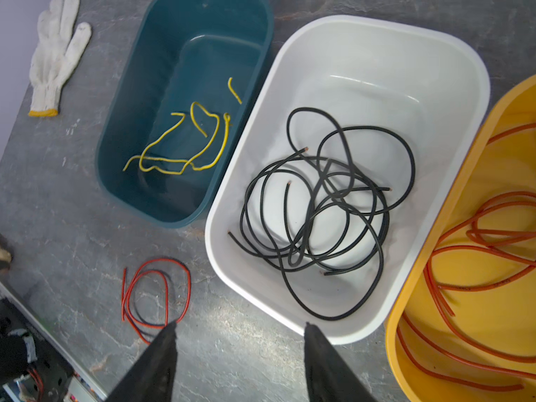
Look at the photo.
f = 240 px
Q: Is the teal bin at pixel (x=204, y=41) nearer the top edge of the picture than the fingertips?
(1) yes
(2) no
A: 1
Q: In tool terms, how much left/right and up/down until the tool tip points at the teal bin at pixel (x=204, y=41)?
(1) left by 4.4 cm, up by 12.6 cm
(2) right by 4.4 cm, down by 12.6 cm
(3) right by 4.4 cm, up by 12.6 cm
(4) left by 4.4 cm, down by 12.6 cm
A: 1
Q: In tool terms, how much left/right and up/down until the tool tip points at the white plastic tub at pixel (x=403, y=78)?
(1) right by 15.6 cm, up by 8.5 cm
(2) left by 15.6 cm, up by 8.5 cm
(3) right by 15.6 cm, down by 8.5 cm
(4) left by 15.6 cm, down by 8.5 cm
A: 1
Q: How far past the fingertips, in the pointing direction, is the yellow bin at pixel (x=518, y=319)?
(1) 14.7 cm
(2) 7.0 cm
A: 2
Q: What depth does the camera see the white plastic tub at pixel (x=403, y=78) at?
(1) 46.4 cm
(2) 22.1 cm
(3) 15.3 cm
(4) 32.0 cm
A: 2
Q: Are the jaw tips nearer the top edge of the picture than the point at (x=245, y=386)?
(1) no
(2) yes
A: 2
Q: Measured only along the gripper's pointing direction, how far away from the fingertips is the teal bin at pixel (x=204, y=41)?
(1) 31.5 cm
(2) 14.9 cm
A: 1
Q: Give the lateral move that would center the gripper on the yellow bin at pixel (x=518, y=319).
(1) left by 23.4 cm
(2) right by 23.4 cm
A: 2
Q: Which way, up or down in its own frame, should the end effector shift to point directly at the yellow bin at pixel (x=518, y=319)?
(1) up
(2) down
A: 2
